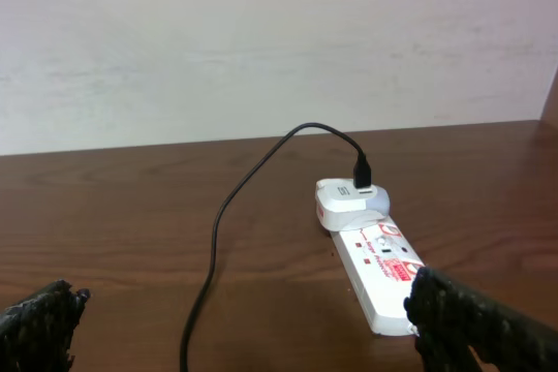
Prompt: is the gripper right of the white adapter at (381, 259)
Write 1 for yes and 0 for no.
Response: 0

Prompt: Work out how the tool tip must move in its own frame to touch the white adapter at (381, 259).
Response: right by 0.135 m, down by 0.118 m and forward by 0.178 m

